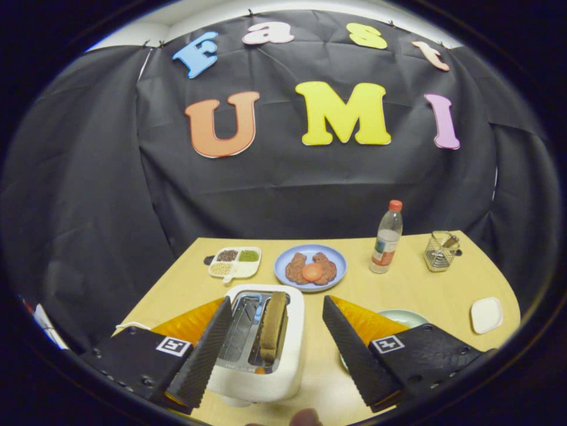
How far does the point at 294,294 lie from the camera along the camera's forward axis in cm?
25.2

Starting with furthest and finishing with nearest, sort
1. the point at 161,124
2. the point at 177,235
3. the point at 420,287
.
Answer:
the point at 177,235
the point at 161,124
the point at 420,287

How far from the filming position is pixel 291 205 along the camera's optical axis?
76.4 cm

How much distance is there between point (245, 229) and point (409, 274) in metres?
0.663

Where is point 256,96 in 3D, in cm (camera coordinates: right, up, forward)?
(-10.2, 52.8, 60.8)

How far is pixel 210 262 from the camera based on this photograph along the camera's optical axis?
22.71 inches

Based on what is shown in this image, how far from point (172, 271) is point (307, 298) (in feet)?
1.472

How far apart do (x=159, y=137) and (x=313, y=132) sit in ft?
2.143

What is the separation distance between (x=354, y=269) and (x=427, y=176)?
0.579 m

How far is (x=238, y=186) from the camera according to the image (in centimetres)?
74.6

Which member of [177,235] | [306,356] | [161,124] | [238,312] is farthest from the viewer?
[177,235]

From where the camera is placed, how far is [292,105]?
0.618 meters

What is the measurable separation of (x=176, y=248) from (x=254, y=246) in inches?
18.75

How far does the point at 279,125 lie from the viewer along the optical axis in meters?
0.656

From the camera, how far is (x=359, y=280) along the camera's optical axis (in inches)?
18.36

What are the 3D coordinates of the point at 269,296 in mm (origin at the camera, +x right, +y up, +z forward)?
(-20, -143, 258)

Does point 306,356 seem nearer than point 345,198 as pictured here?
Yes

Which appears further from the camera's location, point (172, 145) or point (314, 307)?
point (172, 145)

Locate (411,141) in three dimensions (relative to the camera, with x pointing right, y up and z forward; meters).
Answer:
(0.530, 0.342, 0.597)

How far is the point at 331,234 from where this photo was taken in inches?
31.31

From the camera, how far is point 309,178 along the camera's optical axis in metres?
0.721

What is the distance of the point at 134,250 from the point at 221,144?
0.635m
